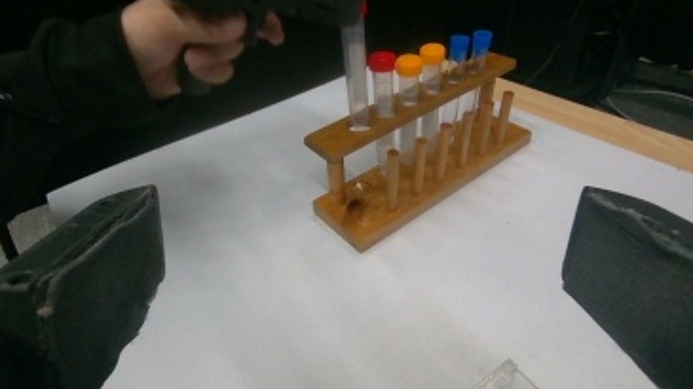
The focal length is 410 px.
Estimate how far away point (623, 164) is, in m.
0.399
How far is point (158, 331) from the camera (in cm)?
29.9
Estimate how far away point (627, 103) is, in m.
1.655
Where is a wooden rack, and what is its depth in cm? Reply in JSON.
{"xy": [369, 203], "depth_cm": 36.4}
